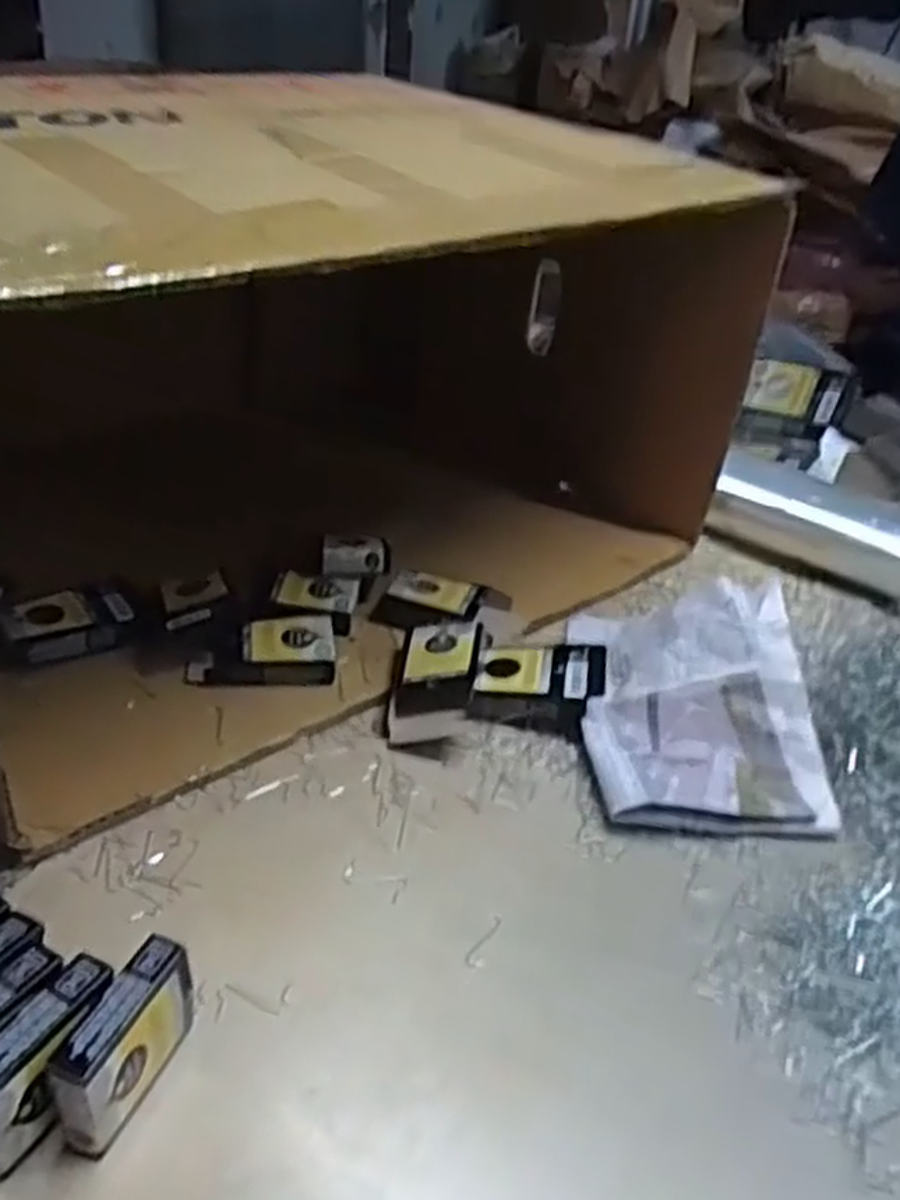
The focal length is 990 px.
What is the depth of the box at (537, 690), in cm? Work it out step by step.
Edge pixels: (471, 689), (605, 689)
Actual size ≈ 9.1 cm
Size in the image = 605 - 471 = 134 px
Distance from the camera = focal length × actual size / size in the image = 990 × 9.1 / 134 = 67.2 cm
